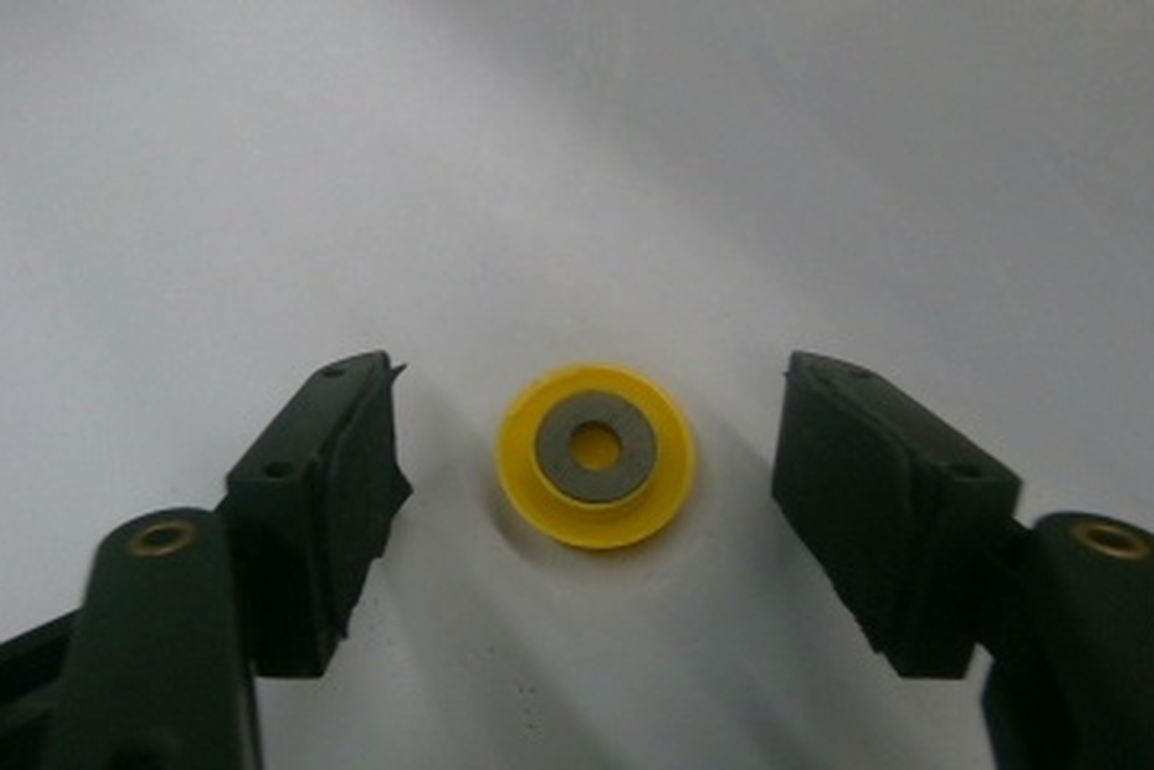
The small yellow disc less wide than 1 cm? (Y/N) N
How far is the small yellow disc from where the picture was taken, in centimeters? 9.9 cm
